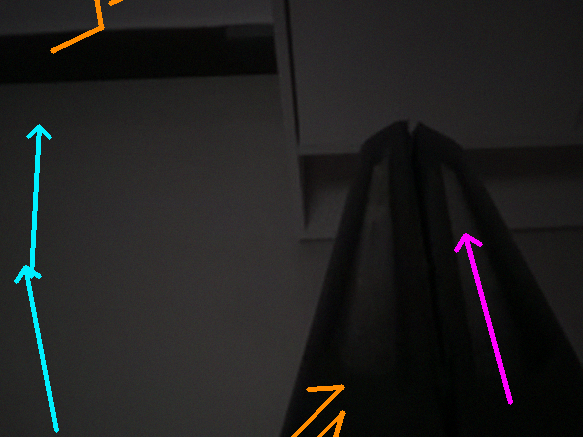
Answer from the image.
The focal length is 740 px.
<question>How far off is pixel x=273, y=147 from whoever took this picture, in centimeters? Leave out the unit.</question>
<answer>77.0</answer>
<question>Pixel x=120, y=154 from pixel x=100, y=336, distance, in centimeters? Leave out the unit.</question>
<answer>20.4</answer>
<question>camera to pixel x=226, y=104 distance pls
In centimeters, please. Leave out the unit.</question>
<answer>80.1</answer>
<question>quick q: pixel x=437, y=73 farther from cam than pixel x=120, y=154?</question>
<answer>no</answer>
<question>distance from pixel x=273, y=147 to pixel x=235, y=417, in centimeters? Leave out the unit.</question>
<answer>28.6</answer>
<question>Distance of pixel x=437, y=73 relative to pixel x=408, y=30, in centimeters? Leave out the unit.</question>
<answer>4.7</answer>
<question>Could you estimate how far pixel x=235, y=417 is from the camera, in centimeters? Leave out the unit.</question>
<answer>61.3</answer>
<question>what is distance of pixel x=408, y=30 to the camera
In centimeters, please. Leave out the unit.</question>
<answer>50.5</answer>
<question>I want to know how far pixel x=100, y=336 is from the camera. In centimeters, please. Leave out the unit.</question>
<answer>66.3</answer>
